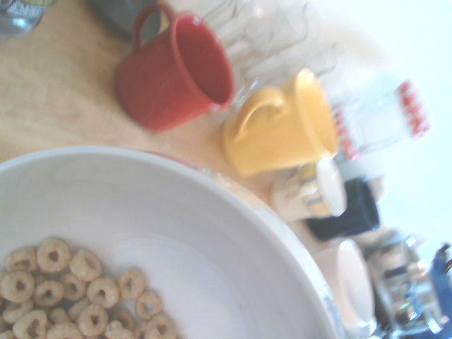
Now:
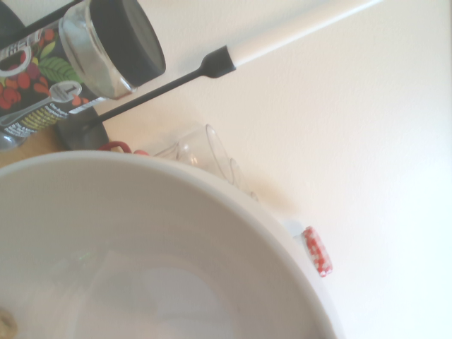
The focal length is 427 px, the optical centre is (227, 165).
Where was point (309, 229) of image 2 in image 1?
[406, 83]
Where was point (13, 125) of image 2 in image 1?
[15, 4]
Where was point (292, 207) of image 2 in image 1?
[385, 58]
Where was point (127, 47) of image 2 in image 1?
out of view
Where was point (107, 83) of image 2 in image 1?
out of view
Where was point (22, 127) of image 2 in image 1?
[25, 5]
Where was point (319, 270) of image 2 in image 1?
[415, 131]
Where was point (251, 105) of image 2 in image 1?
out of view
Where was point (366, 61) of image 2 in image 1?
out of view
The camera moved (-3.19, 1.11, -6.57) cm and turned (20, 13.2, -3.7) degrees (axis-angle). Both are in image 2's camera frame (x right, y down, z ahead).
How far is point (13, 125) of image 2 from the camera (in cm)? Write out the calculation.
Same point in image 1: (15, 4)
Lens distortion: small
With the camera's turn undone = (15, 4) rotated by (-20, -13.2, 3.7) degrees = (-95, 132)
Shift in x = -95 - 13 = -108 px
Pixels from centre = -95 - 227 = -322 px
Depth = (focal length * move right - pixels from centre * move ahead) / shift = (427 * (-3.19) - (-322) * (-6.57)) / (-108) = (-1362.13 - 2115.54) / (-108) = -3477.67 / (-108) = 32.2 cm
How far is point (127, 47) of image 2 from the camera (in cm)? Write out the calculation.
Same point in image 1: out of view, so can't triangulate
Depth: about 29.0 cm
